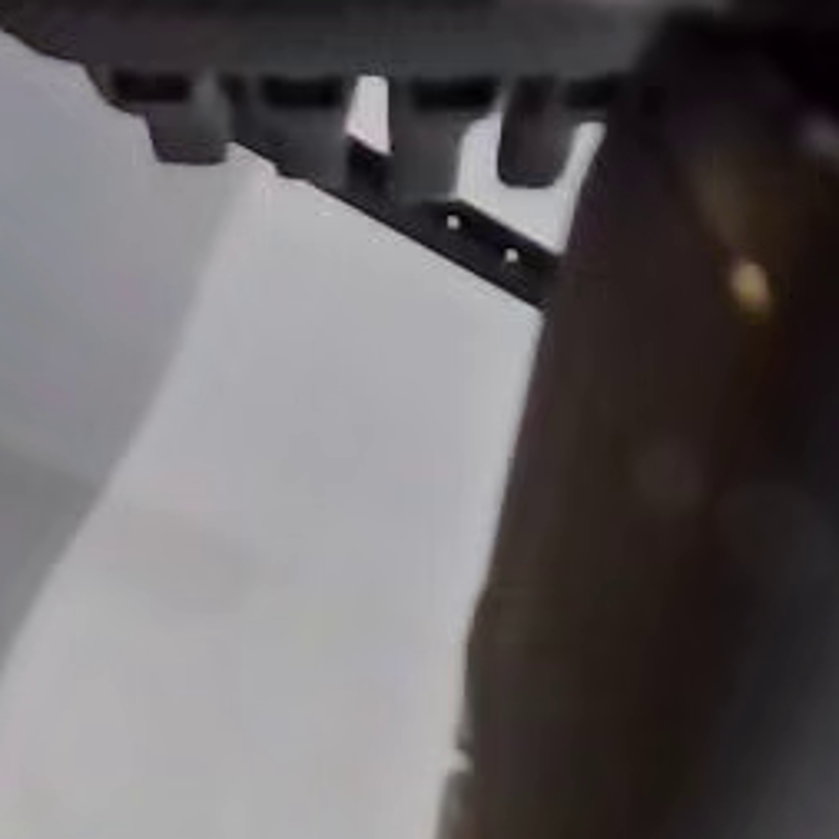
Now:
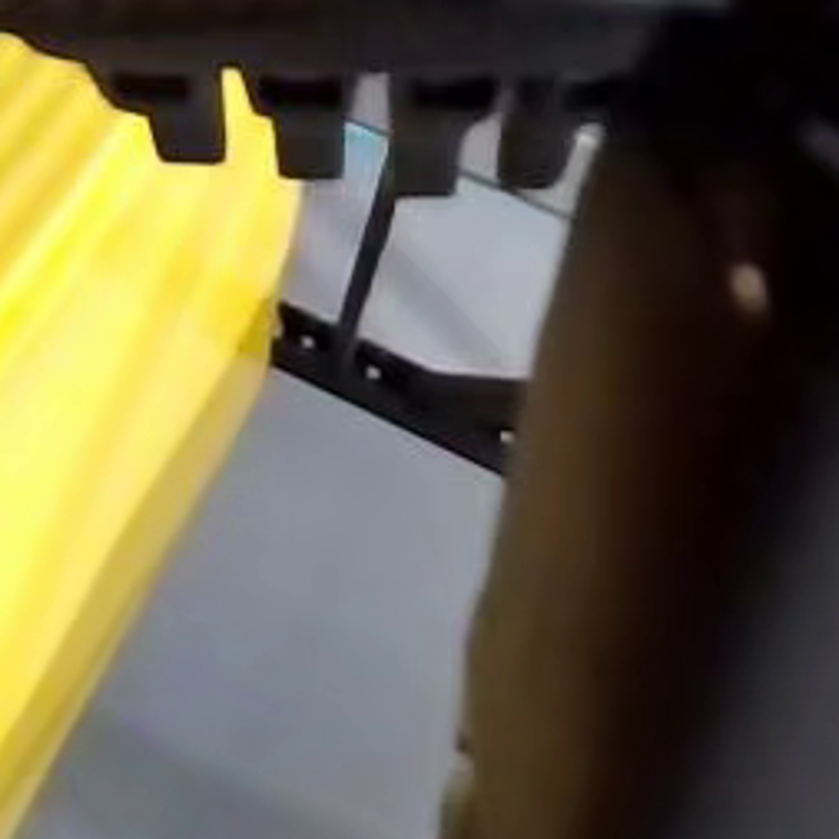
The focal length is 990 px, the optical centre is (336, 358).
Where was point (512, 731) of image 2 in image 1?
on the gripper
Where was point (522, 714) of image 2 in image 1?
on the gripper
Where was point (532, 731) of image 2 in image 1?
on the gripper
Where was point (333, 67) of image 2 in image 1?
on the gripper
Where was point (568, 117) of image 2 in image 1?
on the gripper
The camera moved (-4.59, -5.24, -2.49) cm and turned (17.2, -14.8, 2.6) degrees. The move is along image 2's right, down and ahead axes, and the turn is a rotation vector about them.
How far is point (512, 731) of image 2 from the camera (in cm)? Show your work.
Match in image 1: it moves with the camera, so can't triangulate
Estimated depth ≈ 6.3 cm
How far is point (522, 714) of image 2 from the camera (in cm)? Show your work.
Match in image 1: it moves with the camera, so can't triangulate
Estimated depth ≈ 6.3 cm
